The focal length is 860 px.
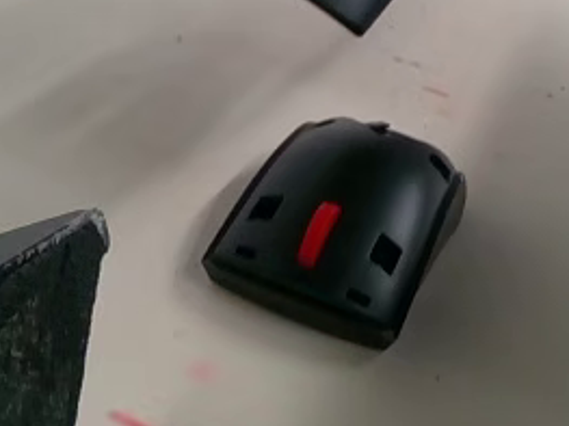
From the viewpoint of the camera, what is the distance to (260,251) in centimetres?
22.8

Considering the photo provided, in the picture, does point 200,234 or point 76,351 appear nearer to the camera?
point 76,351

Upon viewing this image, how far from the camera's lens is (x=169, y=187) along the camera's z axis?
0.27 meters

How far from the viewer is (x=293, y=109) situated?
12.95 inches

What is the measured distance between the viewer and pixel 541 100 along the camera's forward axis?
1.232 ft

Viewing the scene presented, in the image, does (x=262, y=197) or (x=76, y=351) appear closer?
(x=76, y=351)

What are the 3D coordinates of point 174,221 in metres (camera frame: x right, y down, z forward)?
(-0.033, 0.003, 0.258)

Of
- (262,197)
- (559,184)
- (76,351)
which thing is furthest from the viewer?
(559,184)

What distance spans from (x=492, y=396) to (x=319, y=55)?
0.20m

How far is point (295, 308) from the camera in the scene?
0.22m

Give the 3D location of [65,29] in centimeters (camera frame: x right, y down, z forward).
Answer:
(-9.3, -7.8, 35.9)

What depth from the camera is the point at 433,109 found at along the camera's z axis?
0.35 metres

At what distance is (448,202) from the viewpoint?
259 mm

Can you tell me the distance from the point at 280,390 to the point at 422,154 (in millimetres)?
95

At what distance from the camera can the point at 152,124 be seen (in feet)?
1.00

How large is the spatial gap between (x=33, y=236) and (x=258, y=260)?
0.460 feet

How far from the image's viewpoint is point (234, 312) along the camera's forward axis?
22.8 cm

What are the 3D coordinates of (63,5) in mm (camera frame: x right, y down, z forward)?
(-99, -94, 381)

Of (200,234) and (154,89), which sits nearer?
(200,234)

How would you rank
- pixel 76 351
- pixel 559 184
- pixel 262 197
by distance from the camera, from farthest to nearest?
pixel 559 184
pixel 262 197
pixel 76 351

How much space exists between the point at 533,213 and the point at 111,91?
0.16 m

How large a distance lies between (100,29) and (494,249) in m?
0.20

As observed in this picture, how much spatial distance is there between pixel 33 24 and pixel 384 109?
0.501 feet
